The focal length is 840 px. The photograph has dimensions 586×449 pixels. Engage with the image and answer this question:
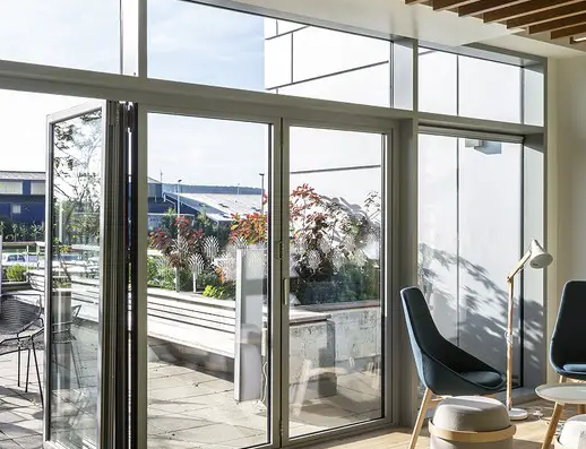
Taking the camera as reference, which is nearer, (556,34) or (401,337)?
(556,34)

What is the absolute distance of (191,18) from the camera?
493 cm

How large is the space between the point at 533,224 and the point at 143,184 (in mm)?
3347

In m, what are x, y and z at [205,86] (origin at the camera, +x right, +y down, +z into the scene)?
(-0.49, -0.79, 4.85)

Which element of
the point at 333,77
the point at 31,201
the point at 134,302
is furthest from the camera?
the point at 31,201

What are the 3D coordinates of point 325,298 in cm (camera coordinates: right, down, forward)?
(22, 48, 554)

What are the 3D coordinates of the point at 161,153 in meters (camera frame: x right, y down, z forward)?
(-0.74, -0.40, 4.83)

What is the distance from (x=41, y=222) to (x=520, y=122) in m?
3.82

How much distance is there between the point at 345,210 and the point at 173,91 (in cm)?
151

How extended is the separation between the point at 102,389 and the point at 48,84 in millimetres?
1635

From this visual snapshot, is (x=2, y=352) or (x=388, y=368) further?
(x=2, y=352)

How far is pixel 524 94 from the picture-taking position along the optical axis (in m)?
6.61

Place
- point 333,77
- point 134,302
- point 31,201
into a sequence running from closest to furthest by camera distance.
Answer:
1. point 134,302
2. point 333,77
3. point 31,201

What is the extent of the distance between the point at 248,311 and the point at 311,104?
1.34 meters

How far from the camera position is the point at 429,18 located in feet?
16.4

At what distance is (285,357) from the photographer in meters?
5.30

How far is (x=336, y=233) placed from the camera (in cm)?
560

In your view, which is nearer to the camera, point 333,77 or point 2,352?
point 333,77

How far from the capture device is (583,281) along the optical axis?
594 cm

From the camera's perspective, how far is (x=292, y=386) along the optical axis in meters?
5.40

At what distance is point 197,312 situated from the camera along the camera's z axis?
4.98 metres

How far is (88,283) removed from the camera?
4.77 metres

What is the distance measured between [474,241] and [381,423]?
158cm
